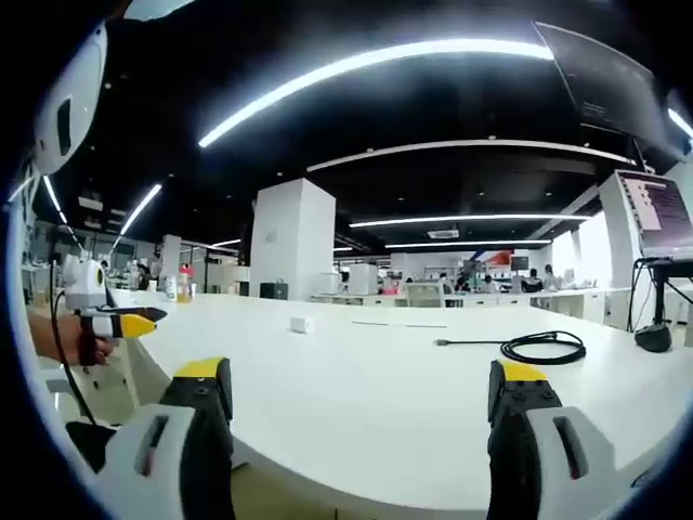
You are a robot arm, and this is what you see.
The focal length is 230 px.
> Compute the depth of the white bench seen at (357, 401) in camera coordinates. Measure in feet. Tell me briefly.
About 0.6 ft from the camera.
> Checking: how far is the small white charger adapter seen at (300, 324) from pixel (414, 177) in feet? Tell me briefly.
approx 12.1 ft
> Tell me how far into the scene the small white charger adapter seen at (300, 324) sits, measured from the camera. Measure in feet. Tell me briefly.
1.7 ft.
